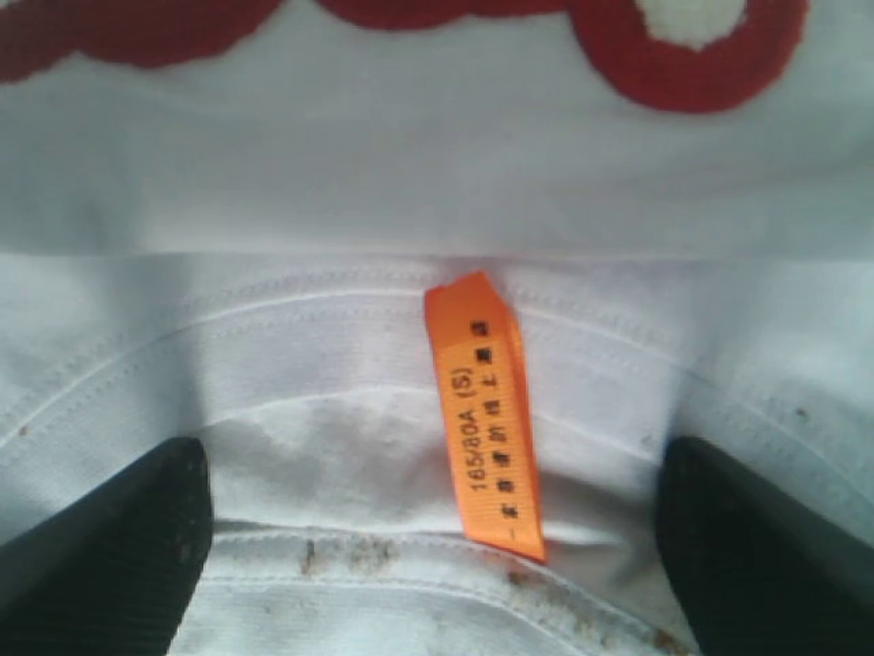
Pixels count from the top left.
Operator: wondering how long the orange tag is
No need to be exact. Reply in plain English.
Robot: It's about 5 cm long.
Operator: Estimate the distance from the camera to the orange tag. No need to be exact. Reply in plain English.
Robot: It's roughly 11 cm from the lens.
